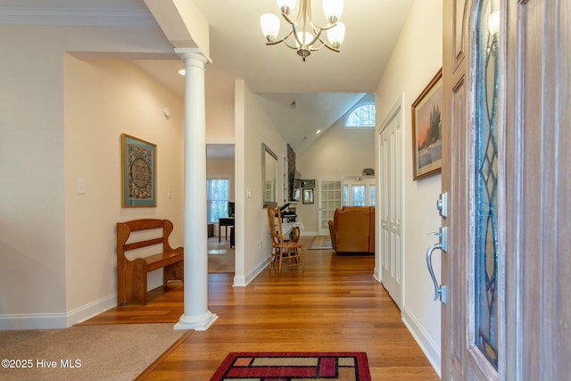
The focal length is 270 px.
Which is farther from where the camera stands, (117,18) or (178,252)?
(178,252)

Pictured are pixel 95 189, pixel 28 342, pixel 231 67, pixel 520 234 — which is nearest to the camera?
pixel 520 234

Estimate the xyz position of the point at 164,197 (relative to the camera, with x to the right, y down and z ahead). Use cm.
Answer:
(-167, 10, 371)

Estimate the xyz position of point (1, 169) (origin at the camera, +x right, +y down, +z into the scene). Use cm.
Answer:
(-243, -18, 229)

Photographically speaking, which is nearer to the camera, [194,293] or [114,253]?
[194,293]

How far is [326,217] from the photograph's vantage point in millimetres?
9406

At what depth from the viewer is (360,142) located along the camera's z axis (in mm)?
9492

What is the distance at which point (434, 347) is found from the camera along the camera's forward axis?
5.73 feet

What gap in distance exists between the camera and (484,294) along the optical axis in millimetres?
731

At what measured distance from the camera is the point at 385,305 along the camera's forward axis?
2773 mm

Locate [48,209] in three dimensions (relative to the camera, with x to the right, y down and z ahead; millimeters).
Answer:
(-2060, 163, 2336)

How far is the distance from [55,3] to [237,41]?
1.51 meters

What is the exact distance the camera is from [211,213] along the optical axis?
31.0 ft

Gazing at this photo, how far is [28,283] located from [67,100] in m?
1.64

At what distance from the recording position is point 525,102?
52cm

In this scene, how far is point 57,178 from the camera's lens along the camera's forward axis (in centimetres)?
235

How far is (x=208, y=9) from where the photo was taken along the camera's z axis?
2.21 meters

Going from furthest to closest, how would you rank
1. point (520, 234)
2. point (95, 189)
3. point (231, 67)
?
point (231, 67) > point (95, 189) > point (520, 234)

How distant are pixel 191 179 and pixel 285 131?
413 cm

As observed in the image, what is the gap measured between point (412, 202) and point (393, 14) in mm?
1595

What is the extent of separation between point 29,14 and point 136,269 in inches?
98.9

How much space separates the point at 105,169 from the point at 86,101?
68 centimetres

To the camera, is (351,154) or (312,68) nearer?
(312,68)
